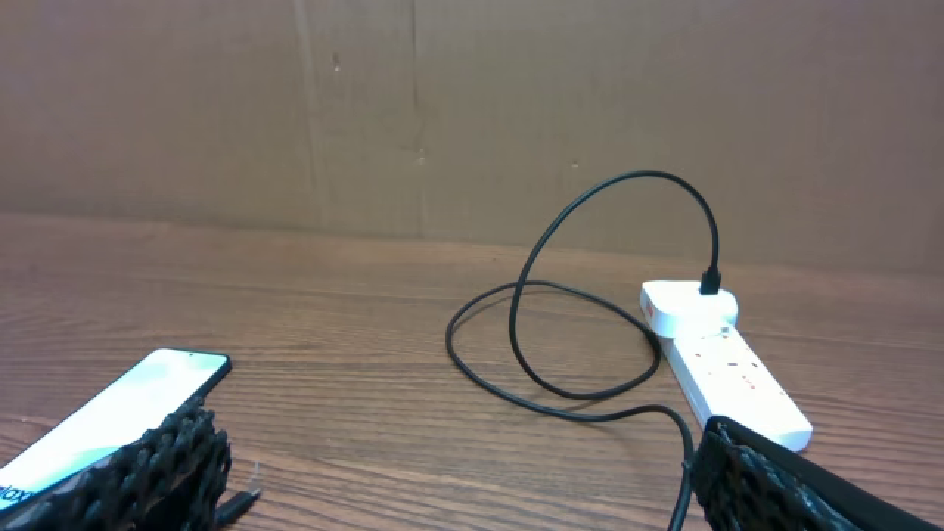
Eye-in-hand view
Question: Relative to the hand, does the phone seen at (174, 375) fall on the left or right?
Answer: Left.

Question: From the tips of the fingers, how far forward along the approach axis is the phone seen at (174, 375)?
Answer: About 23.6 cm.

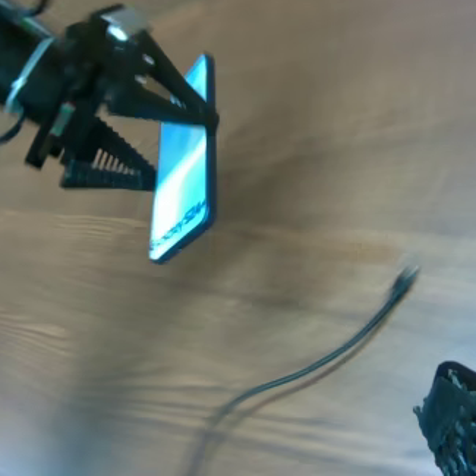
Question: Relative to the hand, does the phone seen at (183, 196) fall on the left or right?
Answer: Left.

Question: From the tips of the fingers, how far forward along the approach axis is the phone seen at (183, 196)?
Answer: About 21.8 cm.

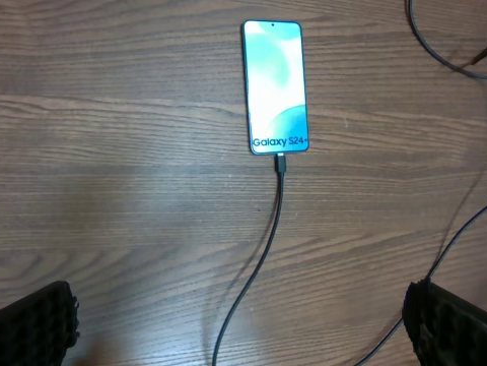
Question: Relative to the hand, does the phone seen at (274, 50) fall on the left or right?
Answer: Right.

Question: From the tips of the fingers, how far forward along the approach axis is the phone seen at (274, 50)?
Answer: About 35.2 cm.

